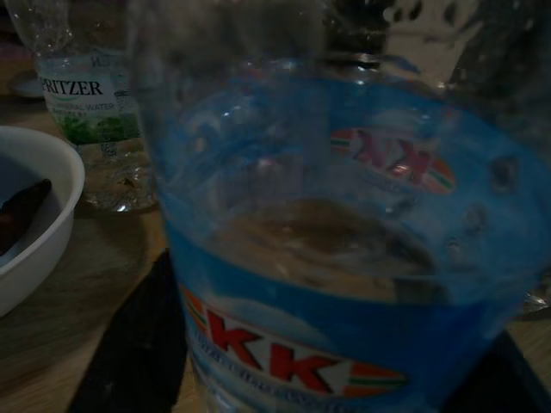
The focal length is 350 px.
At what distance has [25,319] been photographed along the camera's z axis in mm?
172

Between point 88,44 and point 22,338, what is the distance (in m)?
0.147

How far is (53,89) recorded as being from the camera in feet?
0.627

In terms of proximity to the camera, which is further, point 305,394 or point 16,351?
point 16,351

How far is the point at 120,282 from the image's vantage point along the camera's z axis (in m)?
0.193

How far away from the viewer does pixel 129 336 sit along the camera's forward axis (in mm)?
67

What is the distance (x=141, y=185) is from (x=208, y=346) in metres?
0.186

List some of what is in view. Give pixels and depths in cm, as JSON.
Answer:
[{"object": "KK label", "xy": [344, 360], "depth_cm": 5.8}]

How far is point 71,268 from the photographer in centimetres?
19.7

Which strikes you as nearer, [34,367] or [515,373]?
[515,373]

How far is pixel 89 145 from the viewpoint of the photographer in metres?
0.207

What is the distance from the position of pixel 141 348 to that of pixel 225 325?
18 millimetres

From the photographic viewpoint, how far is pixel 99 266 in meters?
0.201

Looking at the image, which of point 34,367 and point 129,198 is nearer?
point 34,367

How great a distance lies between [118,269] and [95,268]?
13 millimetres

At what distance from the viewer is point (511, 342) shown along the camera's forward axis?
0.214ft

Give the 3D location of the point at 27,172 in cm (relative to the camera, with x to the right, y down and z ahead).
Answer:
(-15.4, -2.1, 21.8)

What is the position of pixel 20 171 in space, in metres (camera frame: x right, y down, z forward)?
(-0.158, -0.022, 0.217)
